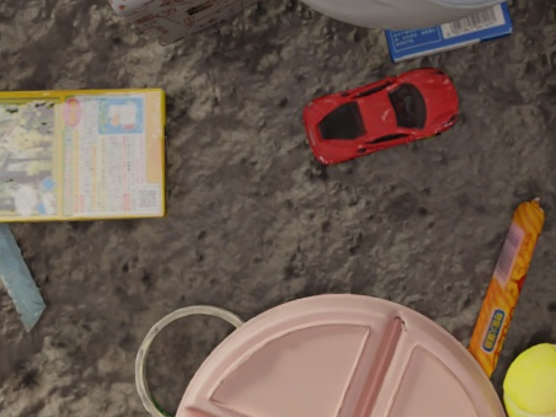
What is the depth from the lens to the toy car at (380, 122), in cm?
76.5
